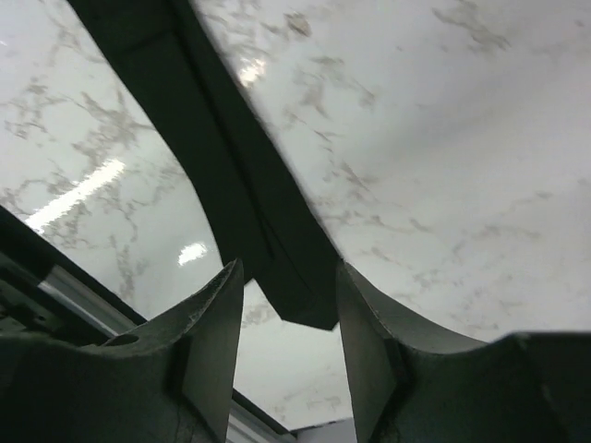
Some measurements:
What's the camera's distance to the point at (355,381)?
about 10.6 cm

Could you tell me how far apart the point at (196,399) and the point at (355,381) really are?
about 4.9 cm

Give me the depth of the point at (28,22).
about 17.3 cm

How far into the scene is the point at (196,399), counting from the camera?
about 7.8 cm

Depth to the point at (412,210), please.
about 22.6 cm

Work out how far the point at (161,208) is from the camera's viewpoint.
about 23.6 cm

the depth at the point at (351,129)?
about 19.7 cm

Find the distance between the point at (512,161) and the camera.
about 20.2 cm

